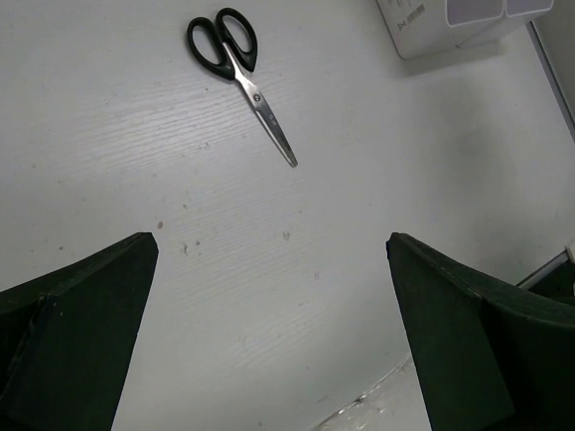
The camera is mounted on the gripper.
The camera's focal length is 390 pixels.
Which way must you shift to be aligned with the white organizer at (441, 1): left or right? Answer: Right.
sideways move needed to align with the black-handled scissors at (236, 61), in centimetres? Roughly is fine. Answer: Left by 4 centimetres.
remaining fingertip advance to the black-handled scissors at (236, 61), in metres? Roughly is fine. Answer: 0.24 metres.
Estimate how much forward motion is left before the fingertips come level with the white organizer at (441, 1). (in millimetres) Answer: 298 millimetres.
